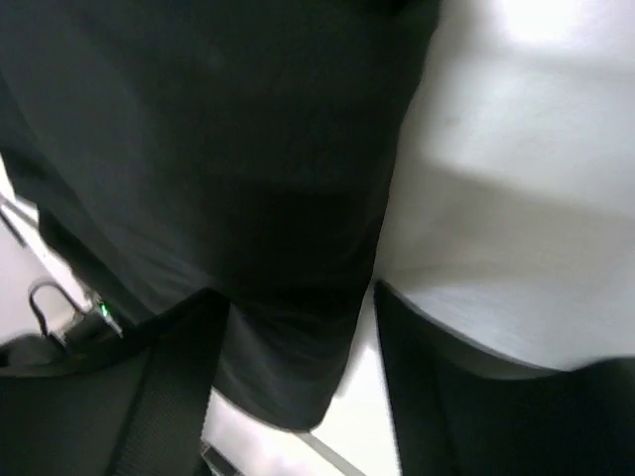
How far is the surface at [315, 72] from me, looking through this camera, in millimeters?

Approx. 84 mm

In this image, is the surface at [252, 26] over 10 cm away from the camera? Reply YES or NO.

NO

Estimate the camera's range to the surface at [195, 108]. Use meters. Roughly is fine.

Approx. 0.10 m

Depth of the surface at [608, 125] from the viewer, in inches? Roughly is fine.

Approx. 3 in

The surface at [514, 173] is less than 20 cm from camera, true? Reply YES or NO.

YES

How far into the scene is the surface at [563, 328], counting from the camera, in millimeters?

Approx. 106 mm

